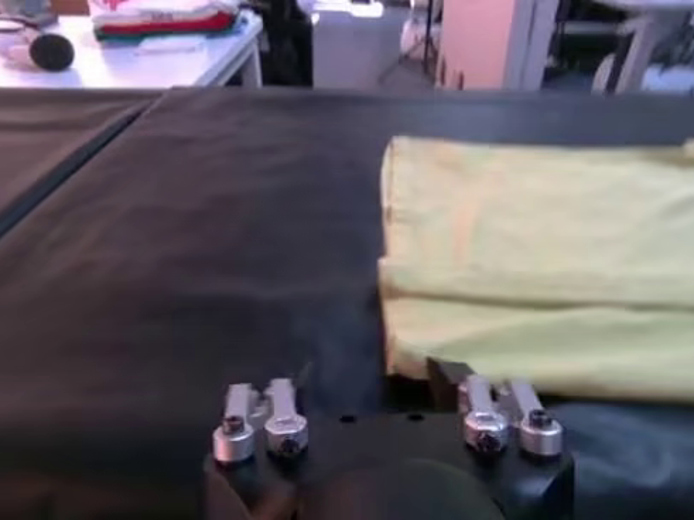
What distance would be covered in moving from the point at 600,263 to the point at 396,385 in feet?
0.565

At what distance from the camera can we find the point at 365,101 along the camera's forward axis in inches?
25.01

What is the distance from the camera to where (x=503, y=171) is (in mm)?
436

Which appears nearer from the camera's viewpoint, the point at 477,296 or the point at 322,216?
the point at 477,296

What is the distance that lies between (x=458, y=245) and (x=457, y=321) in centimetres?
7.7

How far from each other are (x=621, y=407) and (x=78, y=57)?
973 mm

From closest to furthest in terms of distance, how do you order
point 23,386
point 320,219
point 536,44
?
1. point 23,386
2. point 320,219
3. point 536,44

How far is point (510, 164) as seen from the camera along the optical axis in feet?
1.475

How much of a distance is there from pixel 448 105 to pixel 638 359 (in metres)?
0.440

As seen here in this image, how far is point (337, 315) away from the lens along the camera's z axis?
1.022ft

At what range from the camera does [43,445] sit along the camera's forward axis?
23.5 centimetres

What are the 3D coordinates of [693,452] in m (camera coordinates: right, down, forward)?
(0.171, 0.095, 0.224)

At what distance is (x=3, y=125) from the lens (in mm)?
584

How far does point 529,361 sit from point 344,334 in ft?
0.371

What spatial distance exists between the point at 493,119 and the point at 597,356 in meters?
0.387

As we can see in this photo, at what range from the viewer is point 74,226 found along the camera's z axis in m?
0.398

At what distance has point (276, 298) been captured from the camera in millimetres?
324

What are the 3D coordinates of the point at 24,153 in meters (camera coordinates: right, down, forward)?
(-0.358, -0.118, 0.517)

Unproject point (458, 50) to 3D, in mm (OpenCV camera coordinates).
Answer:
(389, -729, 1603)

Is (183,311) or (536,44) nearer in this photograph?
(183,311)

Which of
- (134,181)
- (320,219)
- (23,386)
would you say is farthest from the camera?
(134,181)

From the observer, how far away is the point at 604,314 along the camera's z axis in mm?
288

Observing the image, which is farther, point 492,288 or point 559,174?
point 559,174
